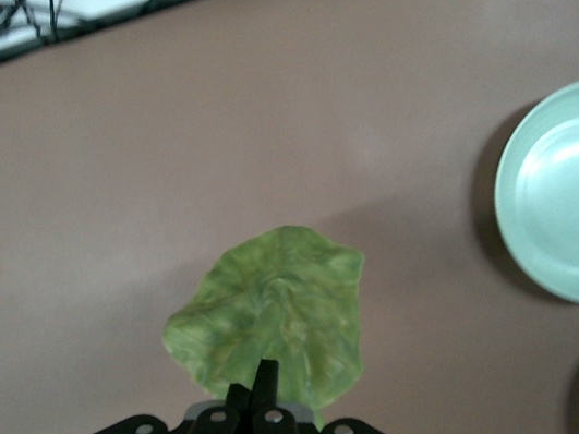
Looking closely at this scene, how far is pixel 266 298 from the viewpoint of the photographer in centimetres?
17.7

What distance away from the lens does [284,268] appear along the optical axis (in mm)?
190

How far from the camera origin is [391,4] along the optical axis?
1.314 feet

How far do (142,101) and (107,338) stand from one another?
23.1 centimetres

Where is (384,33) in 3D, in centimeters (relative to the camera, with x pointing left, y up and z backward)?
(-8.8, 17.0, -40.1)

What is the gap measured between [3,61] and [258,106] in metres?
0.252

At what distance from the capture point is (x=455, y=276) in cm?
39.9

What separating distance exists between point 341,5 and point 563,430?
45.5 cm

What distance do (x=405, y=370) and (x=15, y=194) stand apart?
0.413 m

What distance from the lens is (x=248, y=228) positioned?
402 mm

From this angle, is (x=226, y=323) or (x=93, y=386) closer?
(x=226, y=323)

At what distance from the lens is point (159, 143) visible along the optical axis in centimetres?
40.3

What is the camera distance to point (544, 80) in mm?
398

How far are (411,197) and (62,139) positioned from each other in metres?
0.338

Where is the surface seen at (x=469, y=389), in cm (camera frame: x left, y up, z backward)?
(-17.3, -16.6, -39.9)

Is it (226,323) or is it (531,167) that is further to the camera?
(531,167)

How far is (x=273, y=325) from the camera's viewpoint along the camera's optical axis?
168mm

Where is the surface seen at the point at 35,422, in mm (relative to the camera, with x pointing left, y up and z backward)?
(253, -204, -403)

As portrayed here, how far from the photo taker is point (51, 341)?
0.404 metres

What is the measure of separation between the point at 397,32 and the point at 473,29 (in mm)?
70
